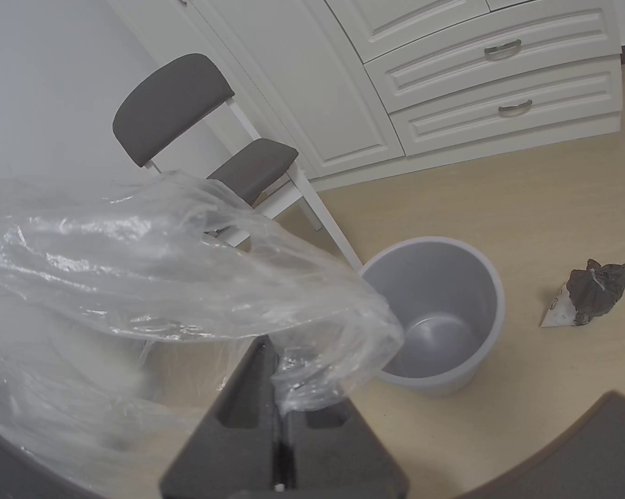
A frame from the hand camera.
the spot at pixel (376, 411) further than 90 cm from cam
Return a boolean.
False

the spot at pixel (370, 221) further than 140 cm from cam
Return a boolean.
False

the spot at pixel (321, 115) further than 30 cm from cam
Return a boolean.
True

